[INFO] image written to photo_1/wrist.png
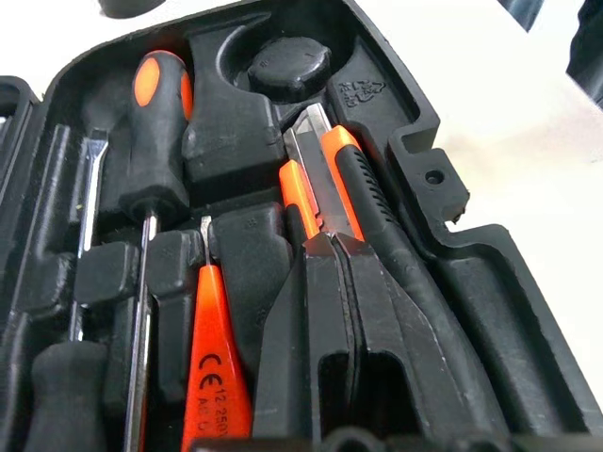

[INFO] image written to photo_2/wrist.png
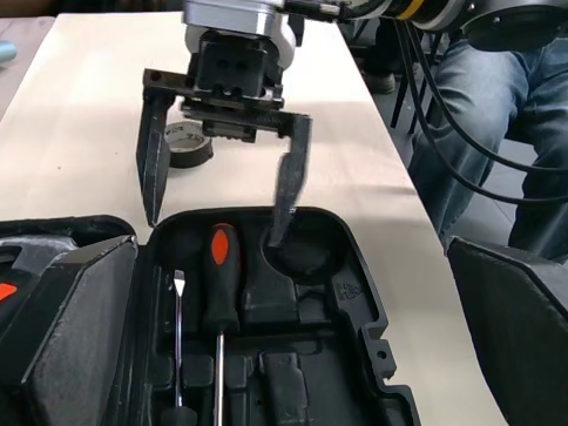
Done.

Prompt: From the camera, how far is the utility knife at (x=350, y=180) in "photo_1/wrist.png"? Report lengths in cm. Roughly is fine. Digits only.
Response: 11

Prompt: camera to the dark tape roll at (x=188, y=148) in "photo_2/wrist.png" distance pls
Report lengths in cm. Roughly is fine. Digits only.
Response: 41

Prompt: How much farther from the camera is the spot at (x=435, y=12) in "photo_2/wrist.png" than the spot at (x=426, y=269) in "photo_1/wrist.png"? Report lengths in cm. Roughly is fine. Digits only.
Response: 23

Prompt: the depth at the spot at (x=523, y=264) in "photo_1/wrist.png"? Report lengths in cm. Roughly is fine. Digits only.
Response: 9

